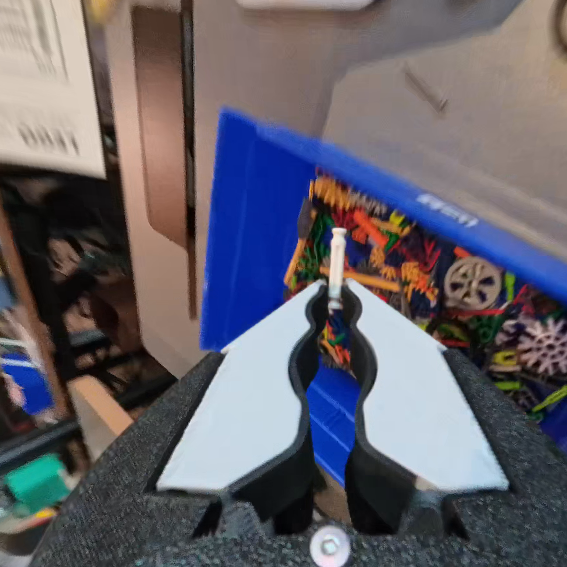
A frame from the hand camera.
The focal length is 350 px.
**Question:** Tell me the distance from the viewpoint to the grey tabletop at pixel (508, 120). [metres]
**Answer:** 0.213

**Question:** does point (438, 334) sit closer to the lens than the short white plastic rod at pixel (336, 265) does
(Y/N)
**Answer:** N

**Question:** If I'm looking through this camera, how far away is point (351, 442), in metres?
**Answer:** 0.285

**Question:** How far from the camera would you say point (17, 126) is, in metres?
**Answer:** 0.212

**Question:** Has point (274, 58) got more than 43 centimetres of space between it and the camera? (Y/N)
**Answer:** N

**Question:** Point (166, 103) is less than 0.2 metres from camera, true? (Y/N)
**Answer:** N

